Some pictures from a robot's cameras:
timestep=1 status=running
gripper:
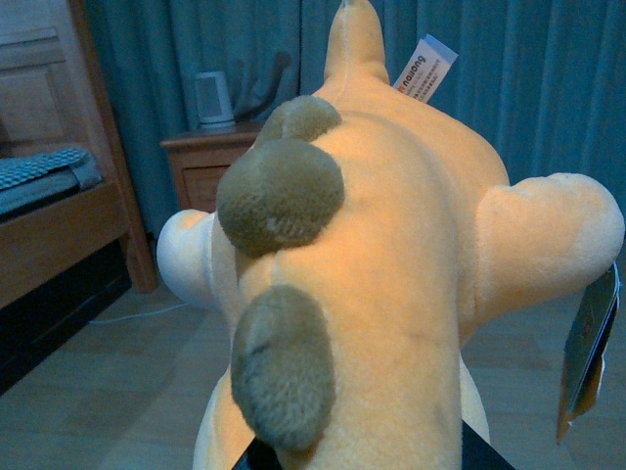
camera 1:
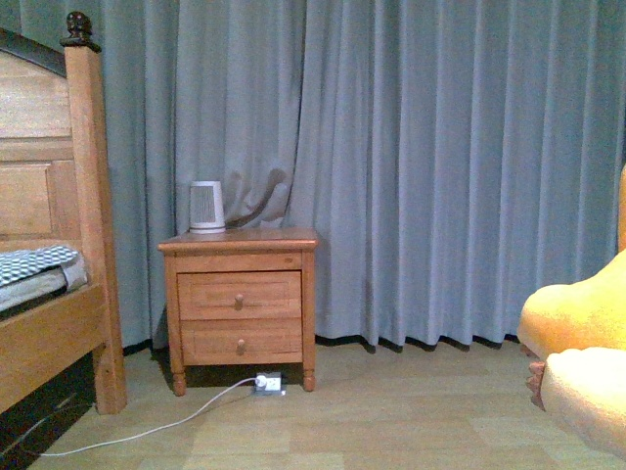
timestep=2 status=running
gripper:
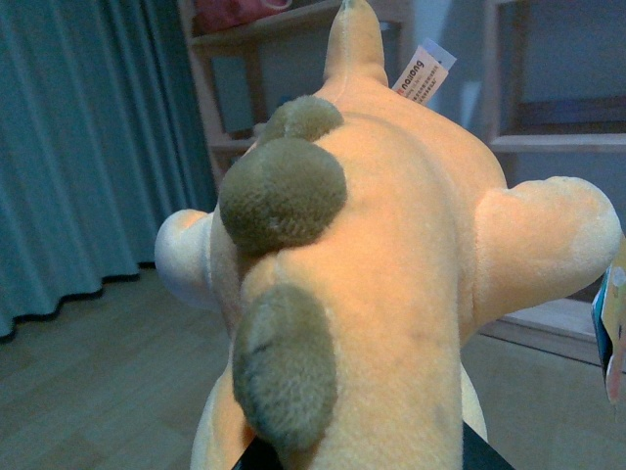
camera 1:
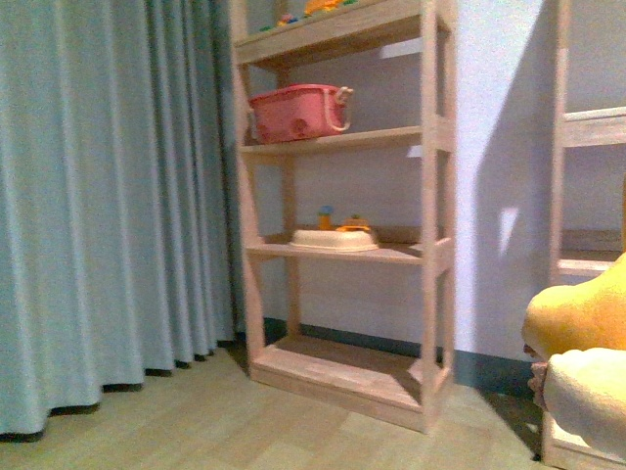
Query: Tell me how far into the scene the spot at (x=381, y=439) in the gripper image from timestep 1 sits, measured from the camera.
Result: About 6.0 cm.
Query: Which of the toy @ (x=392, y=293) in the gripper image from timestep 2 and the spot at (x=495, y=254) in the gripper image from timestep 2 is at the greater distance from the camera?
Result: The spot at (x=495, y=254) in the gripper image from timestep 2.
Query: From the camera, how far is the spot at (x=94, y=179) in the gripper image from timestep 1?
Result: About 116.1 cm.
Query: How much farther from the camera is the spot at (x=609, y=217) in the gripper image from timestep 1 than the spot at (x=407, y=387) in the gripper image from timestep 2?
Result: 5.6 cm.
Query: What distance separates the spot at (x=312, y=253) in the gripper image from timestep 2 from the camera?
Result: About 7.3 cm.
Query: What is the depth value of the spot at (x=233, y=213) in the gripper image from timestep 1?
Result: About 6.7 cm.
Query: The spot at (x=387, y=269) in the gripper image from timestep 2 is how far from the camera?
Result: About 7.5 cm.
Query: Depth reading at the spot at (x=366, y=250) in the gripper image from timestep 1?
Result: About 7.2 cm.
